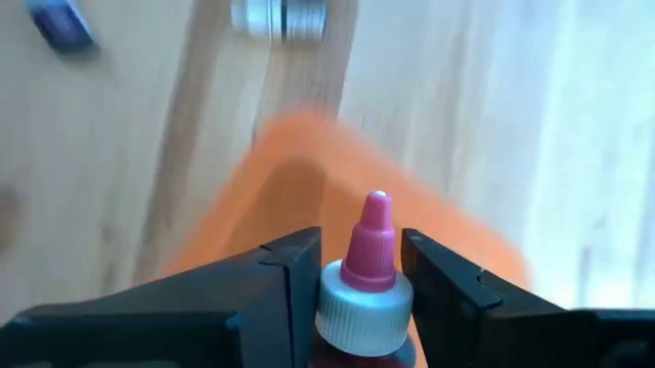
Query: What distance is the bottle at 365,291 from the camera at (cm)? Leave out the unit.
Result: 8.2
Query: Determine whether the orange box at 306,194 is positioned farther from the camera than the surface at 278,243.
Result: Yep
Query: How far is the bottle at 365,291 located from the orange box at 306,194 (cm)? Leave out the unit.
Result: 10.6
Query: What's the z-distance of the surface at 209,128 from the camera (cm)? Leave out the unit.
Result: 17.6
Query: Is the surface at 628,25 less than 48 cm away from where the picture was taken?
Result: Yep
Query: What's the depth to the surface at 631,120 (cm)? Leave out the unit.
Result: 22.6
